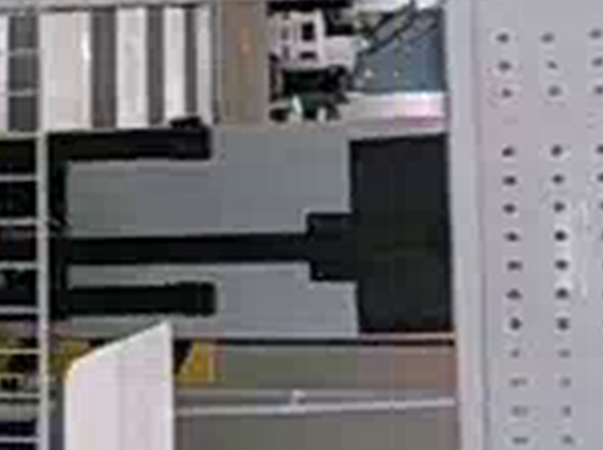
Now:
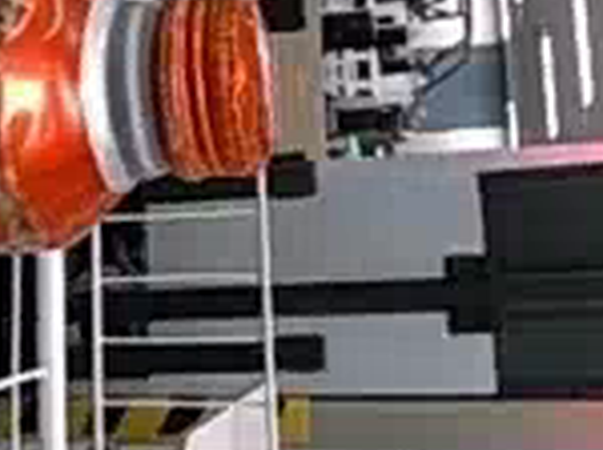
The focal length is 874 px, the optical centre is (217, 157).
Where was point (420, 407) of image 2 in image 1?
[312, 349]
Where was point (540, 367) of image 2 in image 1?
[391, 311]
